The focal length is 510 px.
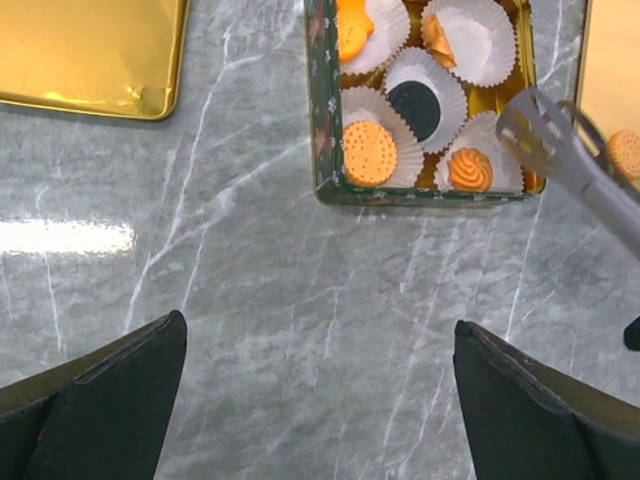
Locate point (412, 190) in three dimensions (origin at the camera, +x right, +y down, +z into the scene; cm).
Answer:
(6.2, -3.3, 34.4)

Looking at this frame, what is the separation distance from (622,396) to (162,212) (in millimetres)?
436

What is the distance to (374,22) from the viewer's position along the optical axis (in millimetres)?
394

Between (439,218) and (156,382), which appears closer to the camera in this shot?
(156,382)

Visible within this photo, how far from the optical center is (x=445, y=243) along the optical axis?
40.8 centimetres

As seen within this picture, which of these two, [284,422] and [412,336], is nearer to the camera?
[284,422]

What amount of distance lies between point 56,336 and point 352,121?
0.24 metres

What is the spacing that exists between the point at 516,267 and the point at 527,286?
20 mm

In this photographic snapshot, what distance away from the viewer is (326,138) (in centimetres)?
34.7

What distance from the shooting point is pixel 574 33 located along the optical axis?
49.0 centimetres

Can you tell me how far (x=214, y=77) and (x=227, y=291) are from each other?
0.15 meters

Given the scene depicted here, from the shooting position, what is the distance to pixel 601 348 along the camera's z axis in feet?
1.49

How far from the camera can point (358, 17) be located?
0.38 m

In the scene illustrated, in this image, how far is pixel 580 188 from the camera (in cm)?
31.2

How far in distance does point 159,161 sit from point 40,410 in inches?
10.93

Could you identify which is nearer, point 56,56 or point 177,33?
point 56,56

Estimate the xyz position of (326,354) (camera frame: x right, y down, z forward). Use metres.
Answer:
(0.005, 0.083, 0.361)

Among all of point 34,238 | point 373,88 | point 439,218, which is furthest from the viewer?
point 439,218

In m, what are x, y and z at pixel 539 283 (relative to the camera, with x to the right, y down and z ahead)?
(0.192, 0.038, 0.436)

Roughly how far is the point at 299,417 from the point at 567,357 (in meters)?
0.25

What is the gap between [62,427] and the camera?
8.4cm

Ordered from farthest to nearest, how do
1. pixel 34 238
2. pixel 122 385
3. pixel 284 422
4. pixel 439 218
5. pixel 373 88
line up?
pixel 439 218 > pixel 373 88 > pixel 284 422 > pixel 34 238 > pixel 122 385

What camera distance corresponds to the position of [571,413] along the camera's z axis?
77 millimetres
